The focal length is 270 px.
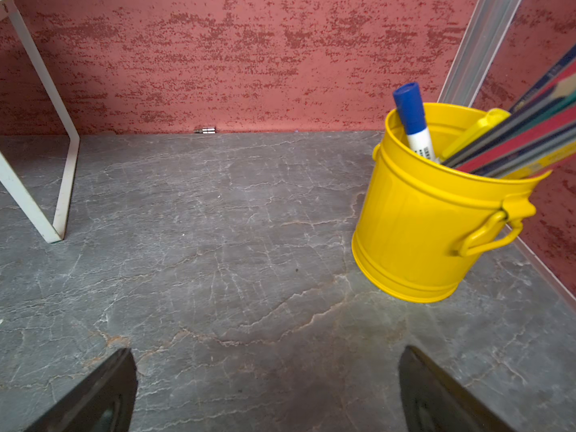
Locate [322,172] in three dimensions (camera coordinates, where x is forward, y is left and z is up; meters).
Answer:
(0.350, -0.042, 0.052)

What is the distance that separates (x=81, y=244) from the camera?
24.5 centimetres

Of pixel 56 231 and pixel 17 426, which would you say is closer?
pixel 17 426

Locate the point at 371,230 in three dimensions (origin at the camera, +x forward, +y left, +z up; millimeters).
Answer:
(225, -66, -10)

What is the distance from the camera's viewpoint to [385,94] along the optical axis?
0.442 m

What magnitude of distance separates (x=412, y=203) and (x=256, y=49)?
313mm

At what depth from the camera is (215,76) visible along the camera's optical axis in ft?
1.286

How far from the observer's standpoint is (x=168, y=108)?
41.3 cm

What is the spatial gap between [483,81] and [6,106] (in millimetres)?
714

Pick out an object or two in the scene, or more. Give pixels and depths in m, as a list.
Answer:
- yellow cup (425, 224): 0.184 m

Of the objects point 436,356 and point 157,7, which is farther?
point 157,7

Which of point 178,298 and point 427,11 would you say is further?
point 427,11

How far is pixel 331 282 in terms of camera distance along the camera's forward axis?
24.0cm

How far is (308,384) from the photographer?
0.183 metres

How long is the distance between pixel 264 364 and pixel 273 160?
0.241 m

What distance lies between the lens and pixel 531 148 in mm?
141

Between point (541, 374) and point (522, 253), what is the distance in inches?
4.42

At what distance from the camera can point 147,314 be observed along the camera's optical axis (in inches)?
8.06
